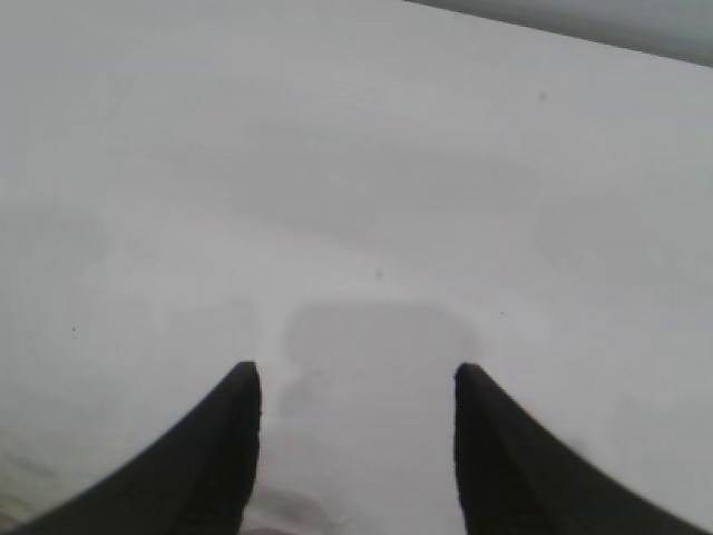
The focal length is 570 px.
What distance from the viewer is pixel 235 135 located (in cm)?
29.3

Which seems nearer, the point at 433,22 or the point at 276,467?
the point at 276,467

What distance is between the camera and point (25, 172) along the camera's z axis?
287 millimetres

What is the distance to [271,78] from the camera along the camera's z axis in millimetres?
310

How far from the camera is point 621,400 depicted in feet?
0.792

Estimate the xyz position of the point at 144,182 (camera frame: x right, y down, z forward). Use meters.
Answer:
(-0.107, -0.036, 0.284)

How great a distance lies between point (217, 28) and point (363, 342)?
0.667 feet

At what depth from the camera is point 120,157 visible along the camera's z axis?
289 mm

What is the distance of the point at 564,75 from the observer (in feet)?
1.027

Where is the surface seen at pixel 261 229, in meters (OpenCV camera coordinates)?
(-0.047, -0.013, 0.274)

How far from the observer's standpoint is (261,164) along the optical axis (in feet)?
0.938

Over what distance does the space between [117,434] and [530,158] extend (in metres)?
0.229

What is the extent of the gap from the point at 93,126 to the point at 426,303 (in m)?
0.192

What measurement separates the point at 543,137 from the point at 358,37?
0.119m

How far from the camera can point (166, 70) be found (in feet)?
1.031

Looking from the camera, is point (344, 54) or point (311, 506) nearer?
point (311, 506)

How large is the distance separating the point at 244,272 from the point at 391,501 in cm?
11.8

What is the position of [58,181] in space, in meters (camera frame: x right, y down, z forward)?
(-0.149, -0.037, 0.285)

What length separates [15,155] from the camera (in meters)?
0.291

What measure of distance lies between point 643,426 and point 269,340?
0.530ft

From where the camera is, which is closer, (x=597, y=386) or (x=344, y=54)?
(x=597, y=386)
